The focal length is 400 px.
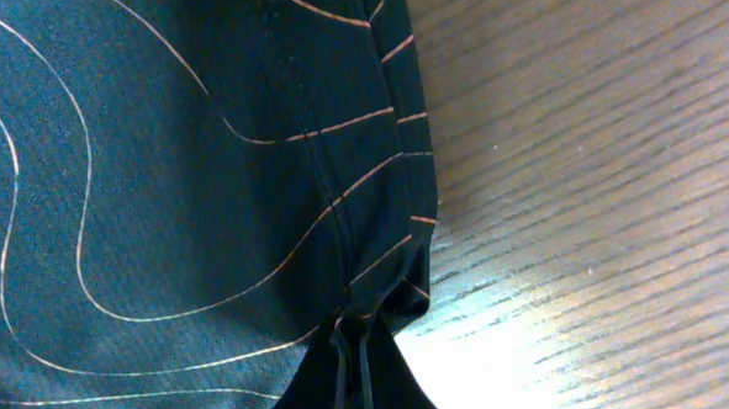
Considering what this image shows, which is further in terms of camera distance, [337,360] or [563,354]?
[563,354]

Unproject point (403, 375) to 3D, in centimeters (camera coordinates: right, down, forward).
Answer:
(0.7, 2.9, 6.8)

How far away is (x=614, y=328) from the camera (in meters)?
0.10

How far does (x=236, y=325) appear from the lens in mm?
95

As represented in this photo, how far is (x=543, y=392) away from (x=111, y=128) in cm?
12.1

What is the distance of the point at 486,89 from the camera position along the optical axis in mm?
81

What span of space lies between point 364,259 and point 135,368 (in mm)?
65

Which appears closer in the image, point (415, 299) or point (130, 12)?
point (130, 12)

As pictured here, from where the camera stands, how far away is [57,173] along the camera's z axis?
3.28 inches

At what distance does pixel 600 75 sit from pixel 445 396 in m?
0.08

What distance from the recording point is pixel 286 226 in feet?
0.29

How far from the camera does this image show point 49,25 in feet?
0.24

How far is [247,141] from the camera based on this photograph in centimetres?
8.3

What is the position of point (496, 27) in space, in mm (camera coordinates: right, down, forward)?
(25, -34, 77)

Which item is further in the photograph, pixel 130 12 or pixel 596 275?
pixel 596 275

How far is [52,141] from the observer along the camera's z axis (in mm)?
81

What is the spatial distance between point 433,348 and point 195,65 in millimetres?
84

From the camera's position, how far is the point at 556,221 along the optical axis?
0.09 meters

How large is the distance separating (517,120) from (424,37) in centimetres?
2.5

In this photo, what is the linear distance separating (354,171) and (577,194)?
0.05 meters

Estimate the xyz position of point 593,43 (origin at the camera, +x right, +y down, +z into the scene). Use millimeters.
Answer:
(45, -31, 79)
